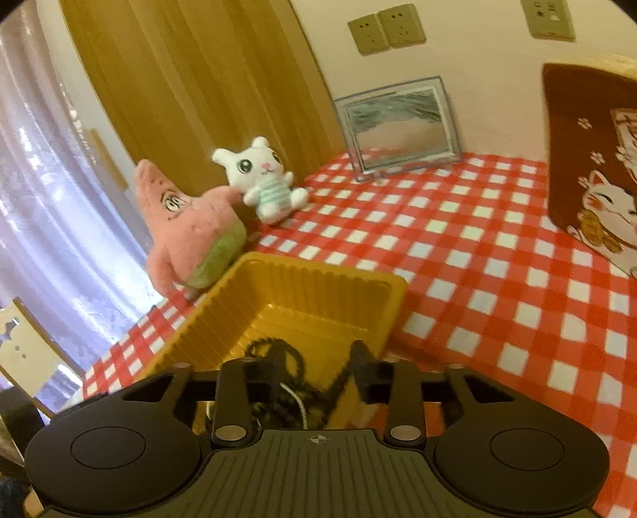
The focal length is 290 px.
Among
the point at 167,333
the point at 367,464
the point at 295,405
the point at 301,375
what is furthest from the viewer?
the point at 167,333

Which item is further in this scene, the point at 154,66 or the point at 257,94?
the point at 257,94

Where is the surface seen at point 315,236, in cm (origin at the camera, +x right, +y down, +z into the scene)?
(-0.5, -6.5, 50.6)

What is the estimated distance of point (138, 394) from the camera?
0.223ft

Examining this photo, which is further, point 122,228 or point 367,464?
point 122,228

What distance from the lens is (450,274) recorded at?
1.098 feet

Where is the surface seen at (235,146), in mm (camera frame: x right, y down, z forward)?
(-174, -273, 570)

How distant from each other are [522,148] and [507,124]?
0.06m

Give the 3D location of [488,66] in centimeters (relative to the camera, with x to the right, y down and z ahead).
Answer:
(31.3, -38.5, 37.9)

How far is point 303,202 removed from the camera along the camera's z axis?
1.889 feet

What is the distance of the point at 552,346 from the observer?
214 mm

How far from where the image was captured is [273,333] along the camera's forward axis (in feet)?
1.18

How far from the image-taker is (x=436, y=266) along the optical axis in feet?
1.16

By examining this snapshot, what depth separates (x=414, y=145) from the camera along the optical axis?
0.52m

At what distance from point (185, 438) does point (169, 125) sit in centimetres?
58.0

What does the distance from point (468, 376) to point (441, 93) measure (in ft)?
1.85

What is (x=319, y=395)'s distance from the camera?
27.6cm

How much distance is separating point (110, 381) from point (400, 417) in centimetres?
53.7

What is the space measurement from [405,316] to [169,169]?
484mm

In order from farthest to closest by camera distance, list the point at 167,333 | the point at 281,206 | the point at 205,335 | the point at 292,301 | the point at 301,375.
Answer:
the point at 281,206 > the point at 167,333 > the point at 292,301 > the point at 205,335 > the point at 301,375

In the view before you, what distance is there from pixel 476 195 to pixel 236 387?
477 mm

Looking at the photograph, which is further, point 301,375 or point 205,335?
point 205,335

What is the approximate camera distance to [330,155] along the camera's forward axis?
2.453ft
